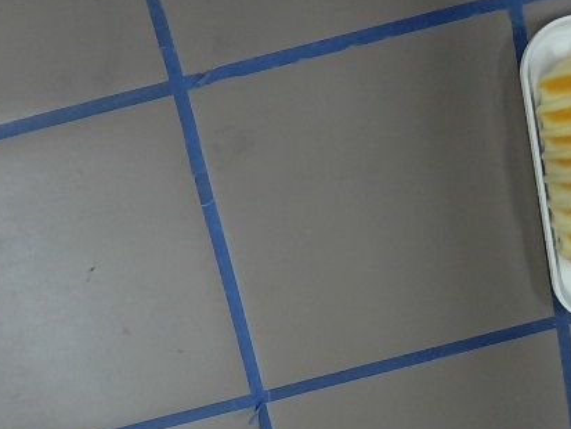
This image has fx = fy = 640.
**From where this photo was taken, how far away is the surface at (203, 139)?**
~18 inches.

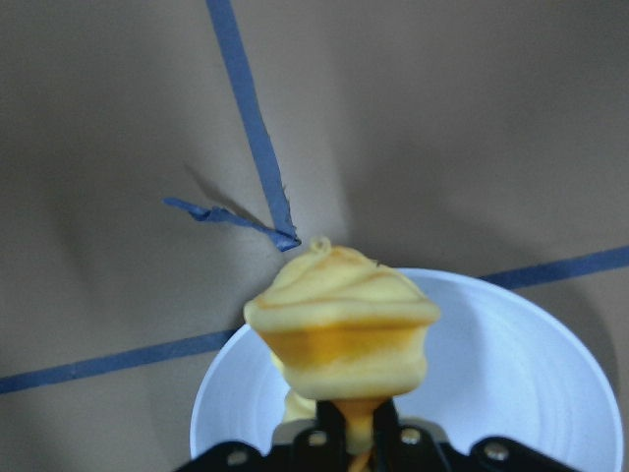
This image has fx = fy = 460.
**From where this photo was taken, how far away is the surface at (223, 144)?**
~8 inches.

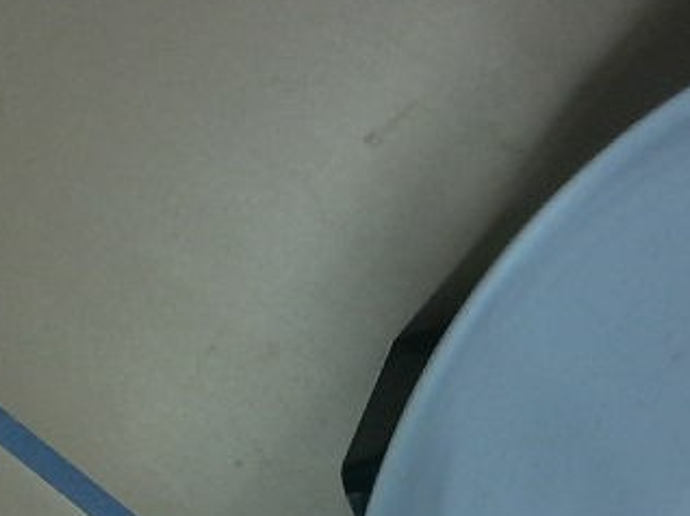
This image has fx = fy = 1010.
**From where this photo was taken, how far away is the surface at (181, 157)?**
~10 inches.

